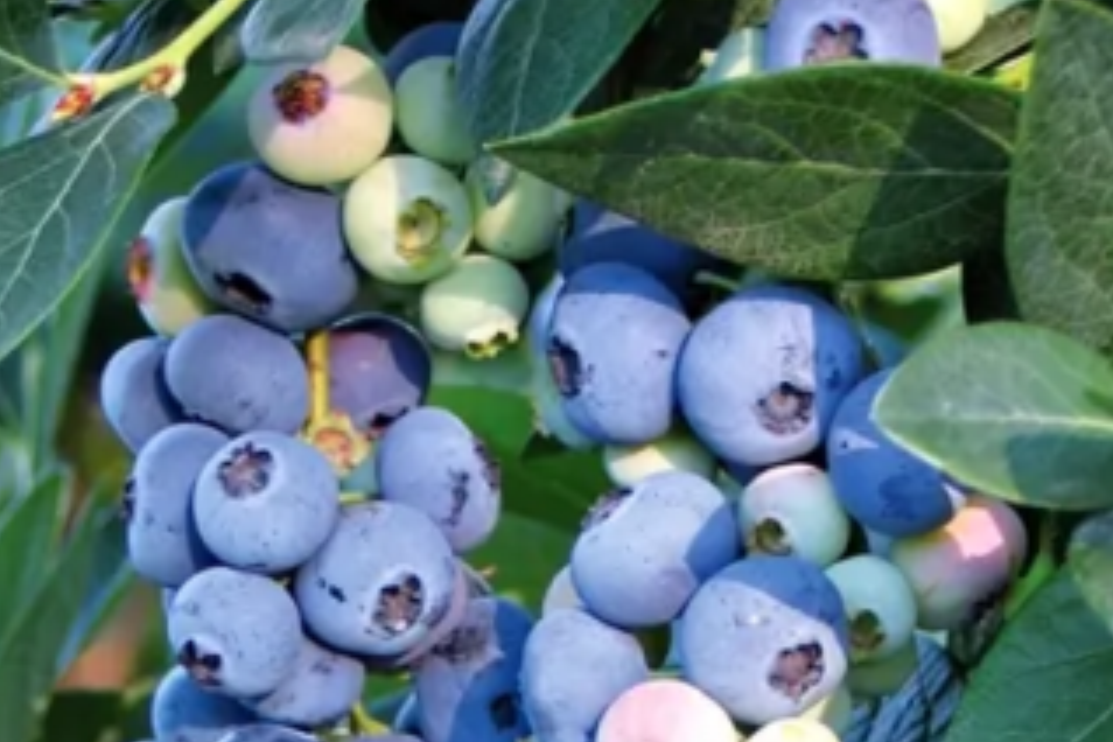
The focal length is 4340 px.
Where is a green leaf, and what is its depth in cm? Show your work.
Location: (803, 169)
Endpoints: (502, 152), (1006, 173)
Apparent size = sqrt((1006 - 502)^2 + (173 - 152)^2) = 504 px
Actual size ≈ 4.3 cm
Distance = focal length * actual size / apparent size = 4340 * 4.3 / 504 = 37.0 cm
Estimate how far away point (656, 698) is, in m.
0.385
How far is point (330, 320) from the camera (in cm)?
42.3
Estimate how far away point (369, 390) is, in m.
0.427
